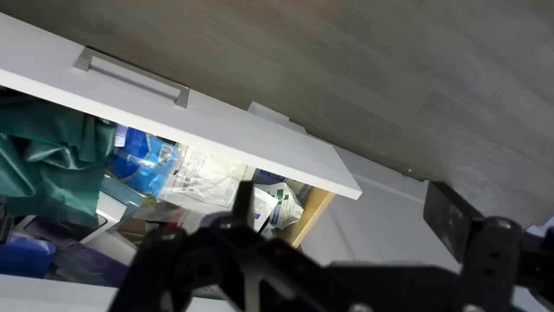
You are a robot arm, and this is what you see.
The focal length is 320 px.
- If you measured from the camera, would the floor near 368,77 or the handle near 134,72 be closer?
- The handle
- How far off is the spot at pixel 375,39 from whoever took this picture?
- 107.6 centimetres
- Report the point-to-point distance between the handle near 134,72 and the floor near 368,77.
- 89.9 centimetres
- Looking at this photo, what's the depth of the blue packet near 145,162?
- 51.1 centimetres
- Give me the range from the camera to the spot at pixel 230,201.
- 57.6 centimetres
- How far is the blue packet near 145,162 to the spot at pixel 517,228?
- 49.9 centimetres
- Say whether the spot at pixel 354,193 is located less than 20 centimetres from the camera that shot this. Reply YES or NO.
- NO
